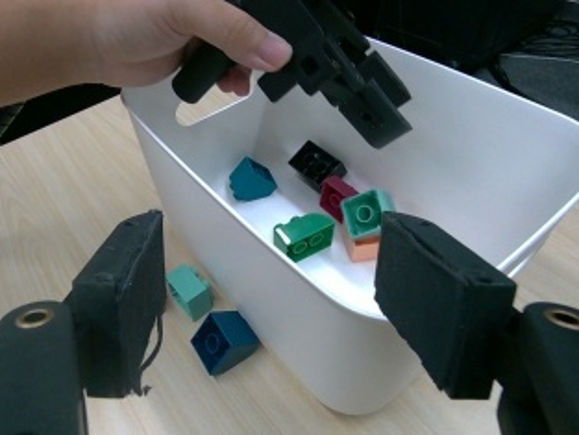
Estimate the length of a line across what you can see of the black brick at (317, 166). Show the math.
Real size ≈ 3.4 cm
Edges: (305, 179), (330, 154)
Size in pixels = √((330 - 305)² + (179 - 154)²) = 35 px
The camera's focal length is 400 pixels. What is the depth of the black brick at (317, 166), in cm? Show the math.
Depth = focal length × real size / size in pixels = 400 × 3.4 / 35 = 38.9 cm
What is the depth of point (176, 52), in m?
0.245
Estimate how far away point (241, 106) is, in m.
0.372
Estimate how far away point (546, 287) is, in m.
0.312
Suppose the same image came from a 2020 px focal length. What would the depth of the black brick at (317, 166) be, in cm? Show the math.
Depth = focal length × real size / size in pixels = 2020 × 3.4 / 35 = 196.2 cm
